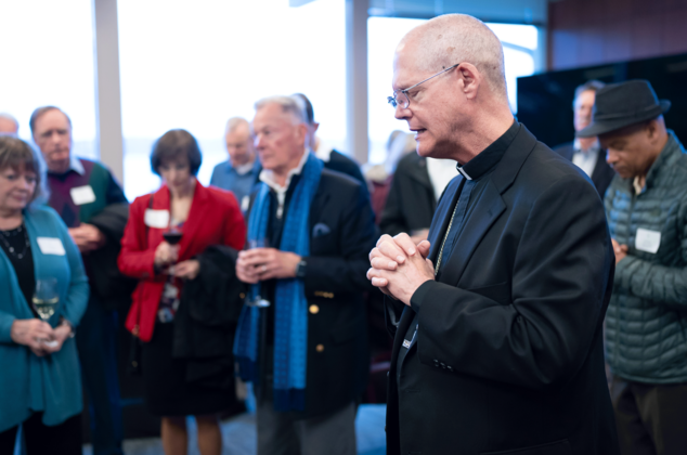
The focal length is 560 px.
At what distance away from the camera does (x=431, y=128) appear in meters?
1.24

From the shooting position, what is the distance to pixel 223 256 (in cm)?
257

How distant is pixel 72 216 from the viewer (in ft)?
10.1

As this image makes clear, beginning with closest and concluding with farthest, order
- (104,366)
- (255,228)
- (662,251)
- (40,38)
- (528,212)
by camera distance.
(528,212) → (662,251) → (255,228) → (104,366) → (40,38)

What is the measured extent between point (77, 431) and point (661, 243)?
236 cm

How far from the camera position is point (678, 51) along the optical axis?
22.0ft

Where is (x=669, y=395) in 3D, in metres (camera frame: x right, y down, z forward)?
(1.19, 0.61, 2.04)

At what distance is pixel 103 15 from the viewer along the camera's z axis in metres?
5.78

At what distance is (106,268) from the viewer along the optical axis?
9.85ft

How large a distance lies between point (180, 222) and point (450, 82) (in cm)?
179

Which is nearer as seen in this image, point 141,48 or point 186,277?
point 186,277

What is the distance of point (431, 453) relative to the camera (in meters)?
1.20

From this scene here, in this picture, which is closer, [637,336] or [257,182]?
[637,336]

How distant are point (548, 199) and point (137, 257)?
202 centimetres

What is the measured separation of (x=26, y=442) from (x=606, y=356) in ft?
7.62

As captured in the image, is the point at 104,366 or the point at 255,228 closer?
the point at 255,228

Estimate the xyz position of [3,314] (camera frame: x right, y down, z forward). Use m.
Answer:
(-1.24, 0.32, 2.05)

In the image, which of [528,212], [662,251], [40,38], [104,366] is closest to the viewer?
[528,212]

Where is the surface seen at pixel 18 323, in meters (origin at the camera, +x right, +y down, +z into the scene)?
(-1.20, 0.35, 2.07)

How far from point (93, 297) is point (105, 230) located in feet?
1.24

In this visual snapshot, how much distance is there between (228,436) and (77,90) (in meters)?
4.08

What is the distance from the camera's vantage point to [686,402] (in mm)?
2037

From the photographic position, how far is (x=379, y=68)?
7434 mm
